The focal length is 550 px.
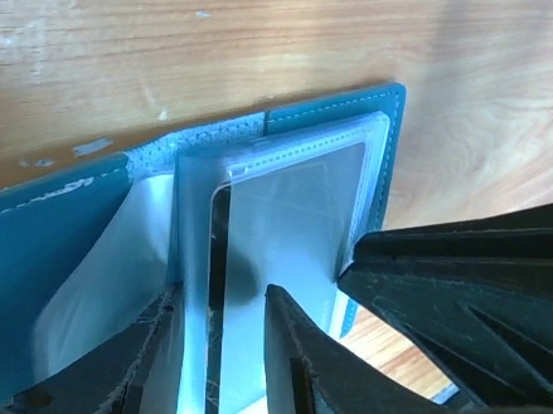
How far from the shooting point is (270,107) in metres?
0.15

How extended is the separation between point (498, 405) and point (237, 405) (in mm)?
78

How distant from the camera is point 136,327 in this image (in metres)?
0.10

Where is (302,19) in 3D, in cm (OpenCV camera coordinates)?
(0.6, -4.8, 14.1)

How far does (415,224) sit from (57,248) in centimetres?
15.7

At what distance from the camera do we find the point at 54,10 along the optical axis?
9.8 centimetres

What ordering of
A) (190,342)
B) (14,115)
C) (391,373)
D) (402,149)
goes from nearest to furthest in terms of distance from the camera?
(14,115)
(190,342)
(402,149)
(391,373)

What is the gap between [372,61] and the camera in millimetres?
168

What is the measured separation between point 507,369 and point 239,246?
0.09 metres

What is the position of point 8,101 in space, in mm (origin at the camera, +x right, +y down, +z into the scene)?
(-51, -20, 99)

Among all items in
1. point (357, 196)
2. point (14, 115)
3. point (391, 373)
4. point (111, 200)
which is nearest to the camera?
point (14, 115)

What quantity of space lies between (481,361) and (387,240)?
0.150 feet

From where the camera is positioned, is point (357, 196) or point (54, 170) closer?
point (54, 170)

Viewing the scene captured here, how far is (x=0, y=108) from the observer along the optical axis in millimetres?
98

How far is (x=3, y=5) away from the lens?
9.2 cm

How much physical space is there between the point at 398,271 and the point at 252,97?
0.07 metres

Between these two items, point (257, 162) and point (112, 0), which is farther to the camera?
point (257, 162)

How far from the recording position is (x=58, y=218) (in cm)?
11.3

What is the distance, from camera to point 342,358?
0.10 meters

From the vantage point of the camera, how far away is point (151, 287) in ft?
0.46

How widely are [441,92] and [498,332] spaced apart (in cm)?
8.9

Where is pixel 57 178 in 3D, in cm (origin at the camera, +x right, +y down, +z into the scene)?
(-4.6, -0.6, 11.1)

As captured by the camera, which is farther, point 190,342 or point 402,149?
point 402,149
